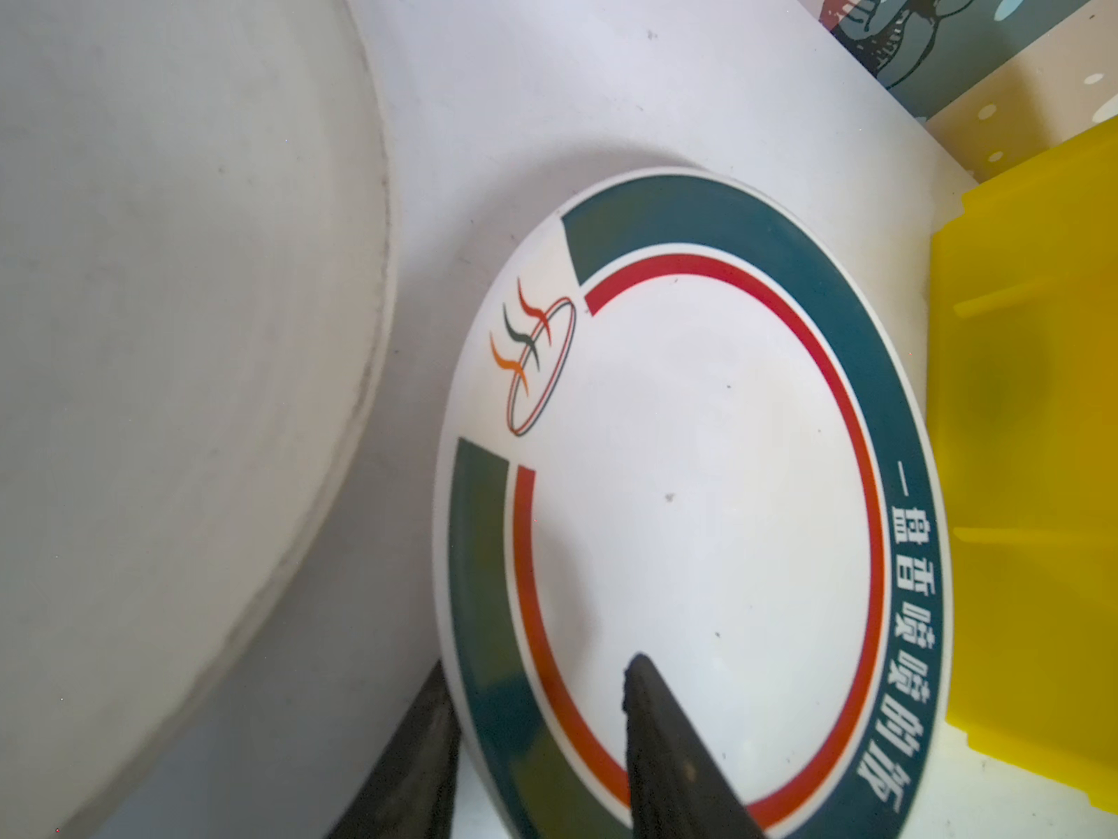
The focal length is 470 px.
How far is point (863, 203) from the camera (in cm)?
21.7
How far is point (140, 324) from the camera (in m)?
0.082
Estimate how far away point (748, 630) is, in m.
0.132
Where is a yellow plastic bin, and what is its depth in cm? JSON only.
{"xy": [1071, 289], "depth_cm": 18.2}
